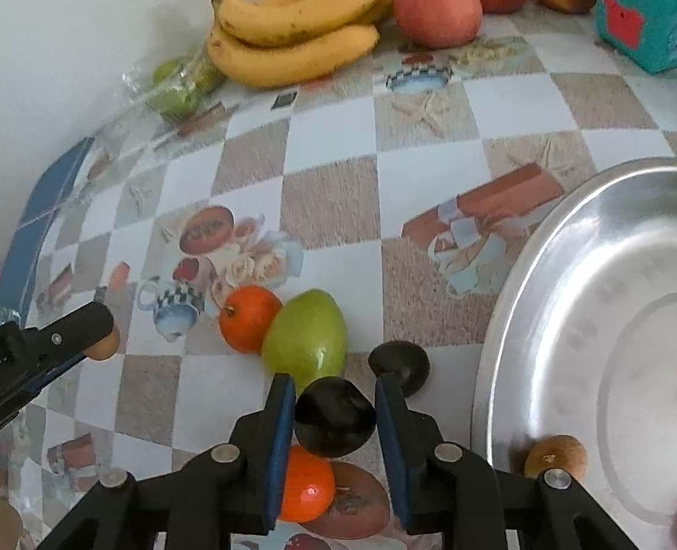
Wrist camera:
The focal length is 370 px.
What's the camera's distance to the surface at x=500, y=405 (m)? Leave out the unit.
0.123
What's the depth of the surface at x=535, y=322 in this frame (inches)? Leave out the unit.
5.5
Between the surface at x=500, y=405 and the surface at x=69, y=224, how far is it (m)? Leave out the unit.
0.470
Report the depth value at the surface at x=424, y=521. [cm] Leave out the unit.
6.2
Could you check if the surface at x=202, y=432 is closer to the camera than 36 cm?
Yes
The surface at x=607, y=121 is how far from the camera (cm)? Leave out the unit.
17.4
